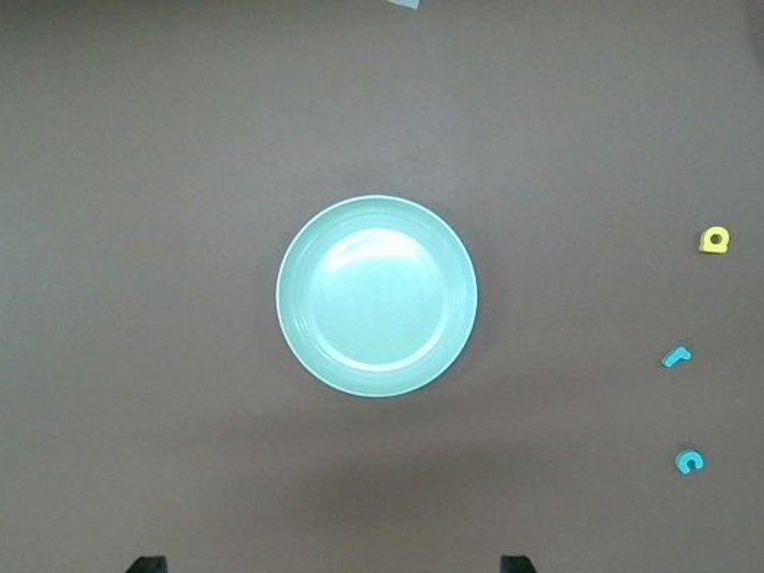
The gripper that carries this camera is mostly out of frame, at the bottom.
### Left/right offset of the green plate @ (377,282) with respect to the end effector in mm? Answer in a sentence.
The side offset from the fingertips to the green plate works out to 16 millimeters to the right.

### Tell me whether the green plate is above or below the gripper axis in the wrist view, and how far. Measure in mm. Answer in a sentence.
To bring the jaws onto the green plate vertically in the wrist view, the gripper should travel 99 millimeters up.

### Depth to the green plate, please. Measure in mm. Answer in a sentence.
From where the picture was taken, the green plate is about 568 millimeters away.

